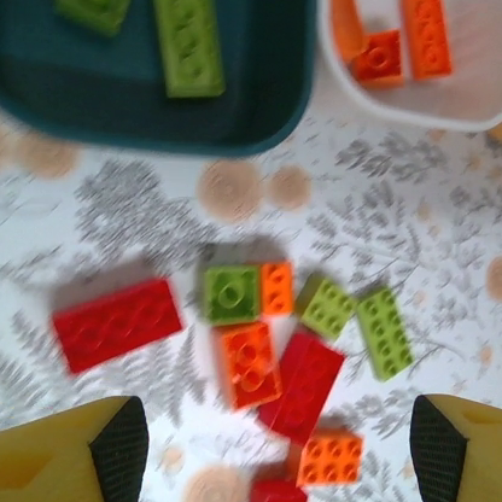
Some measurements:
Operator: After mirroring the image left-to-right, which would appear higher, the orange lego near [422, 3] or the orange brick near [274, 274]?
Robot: The orange lego.
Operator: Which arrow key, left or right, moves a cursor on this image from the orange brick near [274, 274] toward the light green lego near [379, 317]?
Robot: Right.
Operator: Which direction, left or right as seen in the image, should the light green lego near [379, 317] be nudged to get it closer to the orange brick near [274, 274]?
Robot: Left.
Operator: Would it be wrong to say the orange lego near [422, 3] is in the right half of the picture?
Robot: No.
